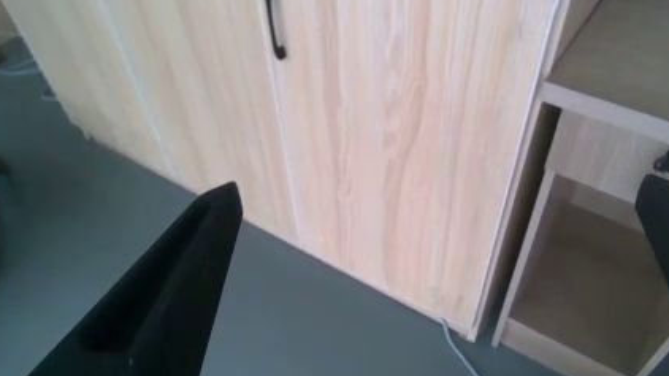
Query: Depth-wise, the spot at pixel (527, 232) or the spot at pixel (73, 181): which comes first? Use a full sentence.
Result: Of the two, the spot at pixel (527, 232) and the spot at pixel (73, 181), the one nearest the camera is the spot at pixel (527, 232).
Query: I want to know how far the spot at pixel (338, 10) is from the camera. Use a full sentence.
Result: The camera sees the spot at pixel (338, 10) at a depth of 71.2 cm.
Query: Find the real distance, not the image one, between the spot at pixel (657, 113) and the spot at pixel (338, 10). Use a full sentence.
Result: In the real scene, the spot at pixel (657, 113) and the spot at pixel (338, 10) are separated by 41.5 cm, point to point.
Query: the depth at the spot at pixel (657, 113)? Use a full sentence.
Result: The spot at pixel (657, 113) lies at roughly 55.6 cm from the camera.
